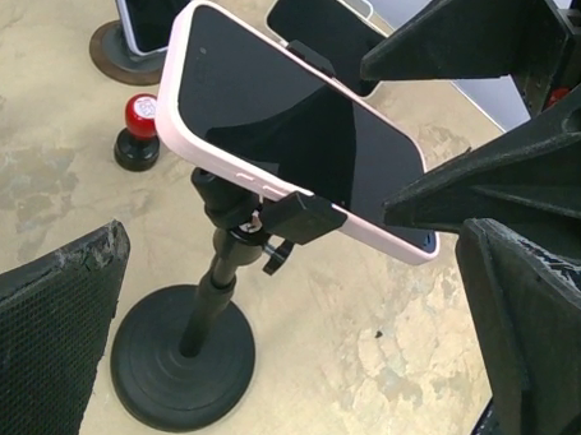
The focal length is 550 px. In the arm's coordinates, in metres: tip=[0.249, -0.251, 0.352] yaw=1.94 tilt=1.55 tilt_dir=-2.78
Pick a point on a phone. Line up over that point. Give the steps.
Phone: at (262, 121)
Where the gripper would land: below the image
Error right in the image ≈ -0.008 m
Error up in the image ≈ 0.066 m
Image right, in the arm's axes = (cos(yaw), sin(yaw)) = (cos(1.94), sin(1.94)) = (-0.361, 0.933)
Image up, in the arm's axes = (-sin(yaw), cos(yaw)) = (-0.933, -0.361)
Move = error right × image right + error up × image up = -0.008 × (-0.361, 0.933) + 0.066 × (-0.933, -0.361) = (-0.059, -0.031) m
New position = tip + move = (0.249, -0.251) + (-0.059, -0.031) = (0.190, -0.282) m
Length of the move = √((-0.059)² + (-0.031)²) = 0.067 m
Lined up already (within 0.02 m)? 0.067 ≥ 0.02, so no
